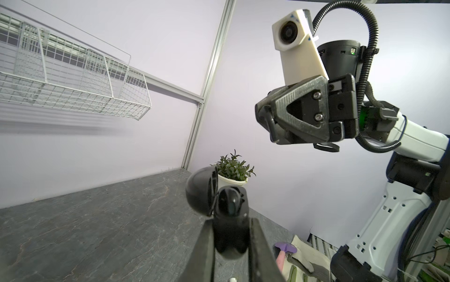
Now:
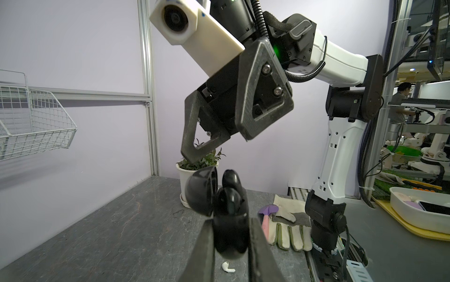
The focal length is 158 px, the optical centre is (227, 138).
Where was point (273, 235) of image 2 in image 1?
[287, 275]
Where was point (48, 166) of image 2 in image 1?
[116, 129]
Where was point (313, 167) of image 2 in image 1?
[344, 223]
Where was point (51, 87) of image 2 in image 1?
[141, 70]
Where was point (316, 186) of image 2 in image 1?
[353, 243]
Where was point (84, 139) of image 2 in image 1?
[146, 118]
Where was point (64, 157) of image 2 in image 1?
[128, 126]
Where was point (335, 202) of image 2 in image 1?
[372, 270]
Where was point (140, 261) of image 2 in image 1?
[159, 239]
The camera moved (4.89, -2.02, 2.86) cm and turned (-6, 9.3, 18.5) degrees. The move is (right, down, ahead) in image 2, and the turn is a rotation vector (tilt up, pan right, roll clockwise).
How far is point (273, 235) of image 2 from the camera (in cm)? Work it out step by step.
Match in image 1: (287, 275)
Lens distortion: small, but non-square pixels can throw off triangulation
Depth by eye ≈ 46.0 cm
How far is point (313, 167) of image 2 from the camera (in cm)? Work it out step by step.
Match in image 1: (344, 223)
Lens distortion: small, but non-square pixels can throw off triangulation
Depth by eye ≈ 72.8 cm
